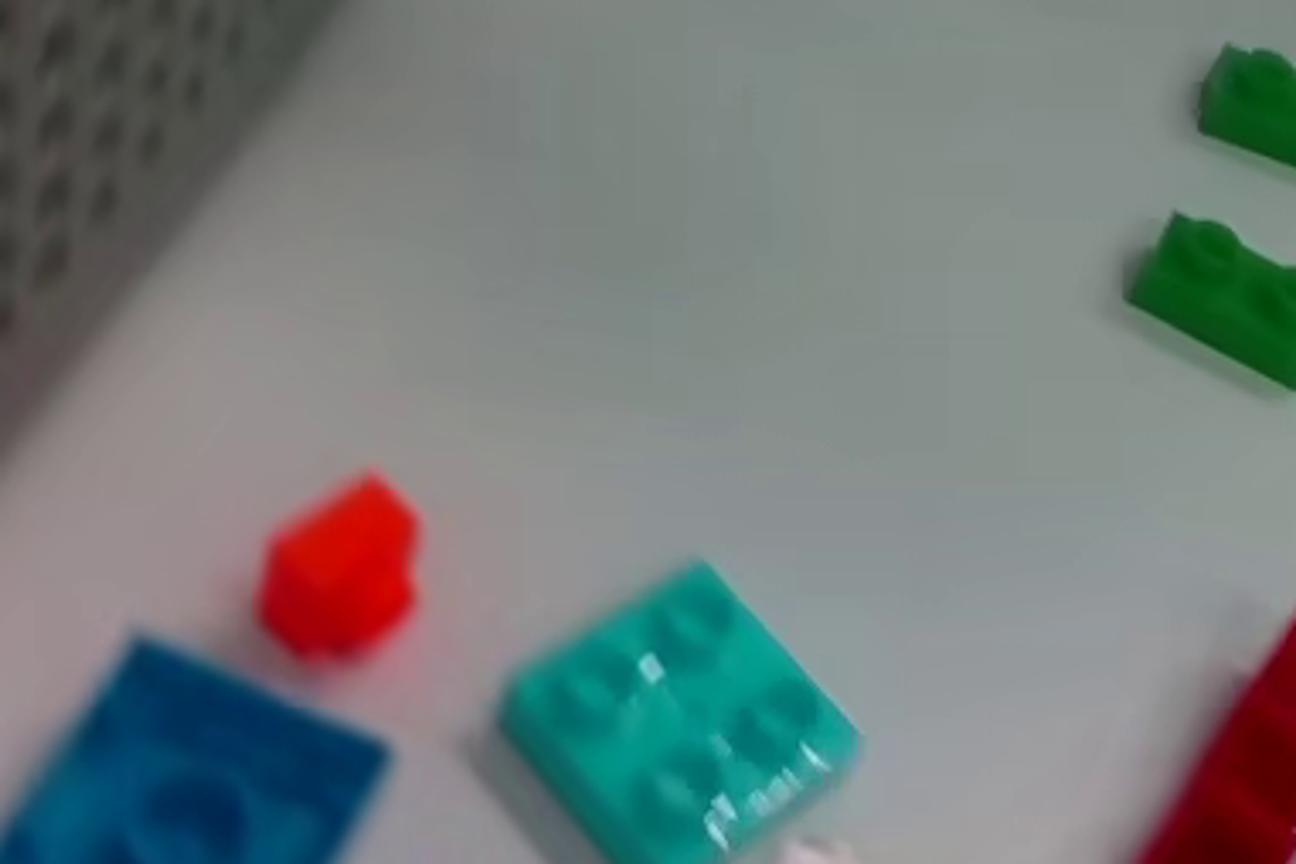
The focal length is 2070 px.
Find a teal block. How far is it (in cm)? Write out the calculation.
Location: (675, 726)
Edge pixels: (567, 815), (782, 647)
Apparent size = √((782 - 567)² + (815 - 647)²) = 273 px
True size ≈ 3.3 cm
Distance = focal length · true size / apparent size = 2070 · 3.3 / 273 = 25.0 cm
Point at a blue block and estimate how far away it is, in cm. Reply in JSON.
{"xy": [181, 818], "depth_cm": 22.3}
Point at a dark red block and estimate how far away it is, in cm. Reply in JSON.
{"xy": [1270, 777], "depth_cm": 26.8}
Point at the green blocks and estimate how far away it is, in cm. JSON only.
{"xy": [1290, 110], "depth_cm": 36.8}
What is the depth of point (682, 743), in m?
0.244
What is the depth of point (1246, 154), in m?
0.370
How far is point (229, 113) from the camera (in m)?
0.266
